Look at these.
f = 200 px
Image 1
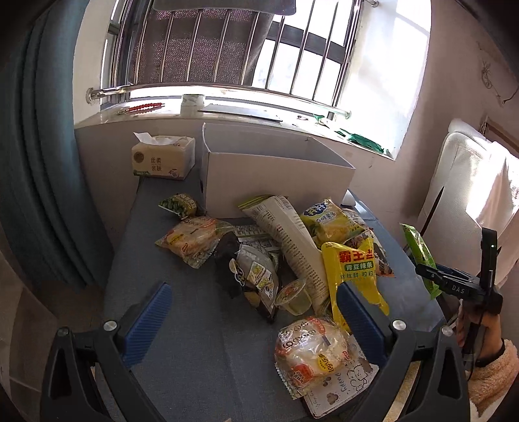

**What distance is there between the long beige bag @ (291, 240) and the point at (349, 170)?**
Close to 21.3 cm.

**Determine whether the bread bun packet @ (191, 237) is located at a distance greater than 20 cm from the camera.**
yes

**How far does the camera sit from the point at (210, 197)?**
31.4 cm.

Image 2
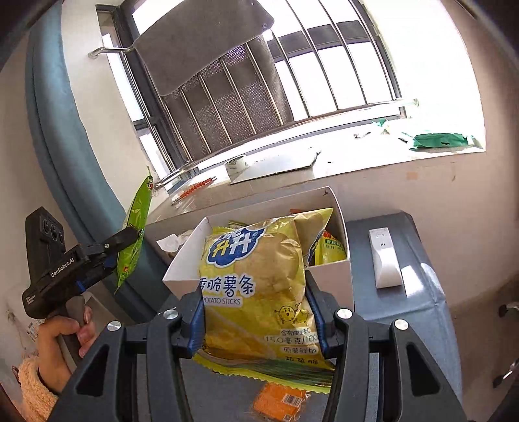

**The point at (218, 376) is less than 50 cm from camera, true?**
yes

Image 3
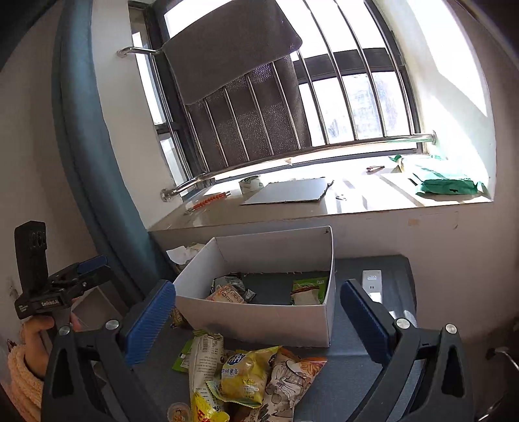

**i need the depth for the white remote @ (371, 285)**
It's about 33.0 cm away.

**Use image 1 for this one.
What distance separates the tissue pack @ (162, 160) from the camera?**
Close to 38.5 cm.

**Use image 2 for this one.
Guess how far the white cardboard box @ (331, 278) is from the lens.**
The camera is 21.1 cm from the white cardboard box @ (331, 278).

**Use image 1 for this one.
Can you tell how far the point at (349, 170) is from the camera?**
Looks like 35.4 cm.

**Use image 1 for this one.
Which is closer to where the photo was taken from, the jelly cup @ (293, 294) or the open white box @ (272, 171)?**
The jelly cup is in front.

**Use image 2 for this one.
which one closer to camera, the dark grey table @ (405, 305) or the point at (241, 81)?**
Looks like the dark grey table @ (405, 305).

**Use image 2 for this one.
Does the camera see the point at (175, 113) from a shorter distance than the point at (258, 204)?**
no

